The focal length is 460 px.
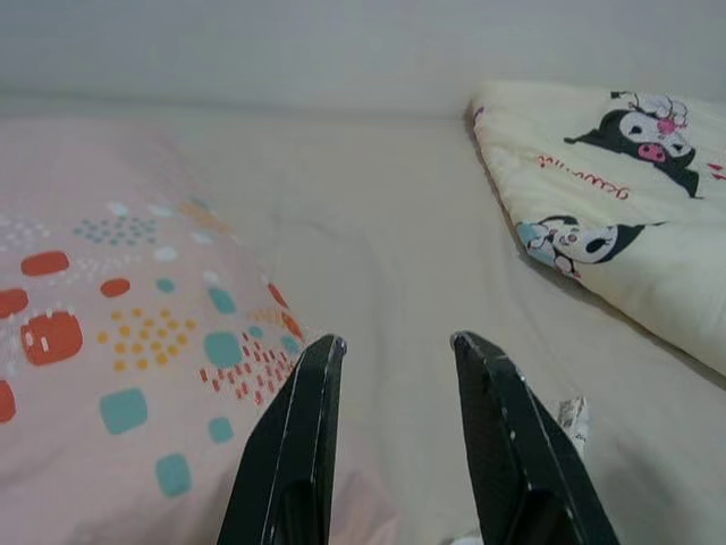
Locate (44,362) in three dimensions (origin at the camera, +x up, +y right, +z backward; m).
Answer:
(-0.052, -0.194, -0.276)

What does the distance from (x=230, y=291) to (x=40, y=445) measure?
161mm

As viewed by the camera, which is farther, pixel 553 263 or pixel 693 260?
pixel 553 263

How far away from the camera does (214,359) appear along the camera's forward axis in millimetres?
314

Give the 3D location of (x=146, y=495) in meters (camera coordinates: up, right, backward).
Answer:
(-0.122, -0.123, -0.255)

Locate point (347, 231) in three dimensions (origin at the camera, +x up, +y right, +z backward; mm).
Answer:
(62, -27, -642)

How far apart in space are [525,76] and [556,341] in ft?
1.847

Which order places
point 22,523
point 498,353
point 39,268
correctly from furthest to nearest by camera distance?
1. point 39,268
2. point 22,523
3. point 498,353

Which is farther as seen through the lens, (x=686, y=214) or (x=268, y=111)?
(x=268, y=111)

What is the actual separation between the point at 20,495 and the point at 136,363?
0.275ft

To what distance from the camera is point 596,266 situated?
55.2 cm

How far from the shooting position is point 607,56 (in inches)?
33.59

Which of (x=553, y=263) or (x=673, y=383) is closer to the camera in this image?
(x=673, y=383)

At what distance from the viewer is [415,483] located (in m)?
0.409

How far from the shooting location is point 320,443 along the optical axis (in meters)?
0.074

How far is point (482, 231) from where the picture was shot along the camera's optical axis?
0.681m

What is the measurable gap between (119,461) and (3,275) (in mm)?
166

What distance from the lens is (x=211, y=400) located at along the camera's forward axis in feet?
0.972

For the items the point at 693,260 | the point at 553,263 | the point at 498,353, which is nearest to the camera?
the point at 498,353

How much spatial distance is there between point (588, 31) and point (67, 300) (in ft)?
3.008

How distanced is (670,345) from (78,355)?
24.20 inches

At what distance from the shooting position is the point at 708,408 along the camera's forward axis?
1.647 ft

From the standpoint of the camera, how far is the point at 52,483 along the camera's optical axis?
0.244 meters
